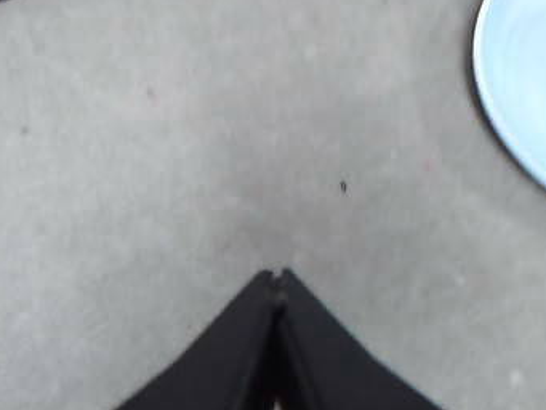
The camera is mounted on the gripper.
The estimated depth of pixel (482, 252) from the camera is 35 cm.
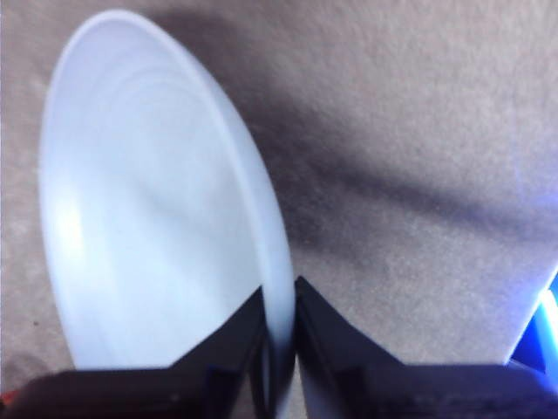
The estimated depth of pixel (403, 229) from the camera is 17 cm.
